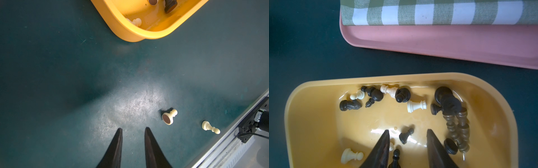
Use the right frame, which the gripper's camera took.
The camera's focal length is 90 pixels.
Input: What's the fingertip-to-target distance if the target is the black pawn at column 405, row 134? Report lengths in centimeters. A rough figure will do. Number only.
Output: 6
